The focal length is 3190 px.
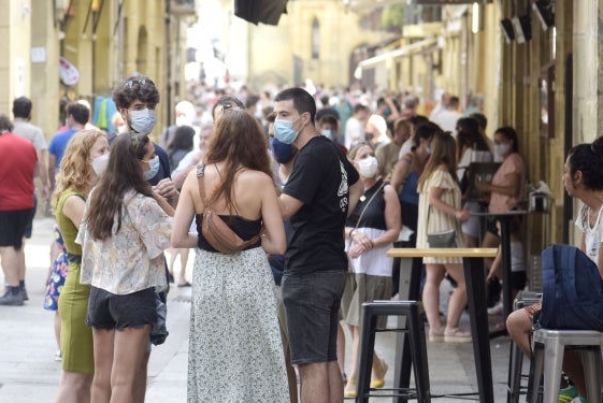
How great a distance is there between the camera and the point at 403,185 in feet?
88.2

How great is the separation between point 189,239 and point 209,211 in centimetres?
23

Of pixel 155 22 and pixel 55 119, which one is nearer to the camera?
pixel 55 119

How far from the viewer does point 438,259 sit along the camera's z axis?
83.0 feet

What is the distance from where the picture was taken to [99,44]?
2404 inches

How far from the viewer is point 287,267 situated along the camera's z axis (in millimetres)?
15899

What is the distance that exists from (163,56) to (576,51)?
52.8 m

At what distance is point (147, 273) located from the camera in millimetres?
15360

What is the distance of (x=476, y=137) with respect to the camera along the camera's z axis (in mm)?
30530

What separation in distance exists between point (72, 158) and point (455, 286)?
1123 cm

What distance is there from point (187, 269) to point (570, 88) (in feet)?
34.7

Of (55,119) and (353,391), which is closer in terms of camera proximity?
(353,391)

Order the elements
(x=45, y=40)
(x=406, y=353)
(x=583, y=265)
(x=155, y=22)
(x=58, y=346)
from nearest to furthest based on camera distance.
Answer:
(x=583, y=265) < (x=406, y=353) < (x=58, y=346) < (x=45, y=40) < (x=155, y=22)

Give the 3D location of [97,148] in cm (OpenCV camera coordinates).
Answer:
(-104, -27, 1625)

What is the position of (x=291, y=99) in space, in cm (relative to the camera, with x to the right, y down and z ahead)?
(-5, -51, 1605)

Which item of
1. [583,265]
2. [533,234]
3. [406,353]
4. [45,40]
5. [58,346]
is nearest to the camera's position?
[583,265]

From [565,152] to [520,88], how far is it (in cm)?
1239

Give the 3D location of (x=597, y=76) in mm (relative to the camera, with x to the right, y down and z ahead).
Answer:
(1955, -825, 21123)

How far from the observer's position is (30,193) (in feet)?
95.3

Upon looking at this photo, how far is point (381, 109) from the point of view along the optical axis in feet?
219

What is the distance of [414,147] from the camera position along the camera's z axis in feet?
95.1

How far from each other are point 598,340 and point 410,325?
2762 millimetres

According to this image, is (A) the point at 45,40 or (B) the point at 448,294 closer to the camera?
(B) the point at 448,294
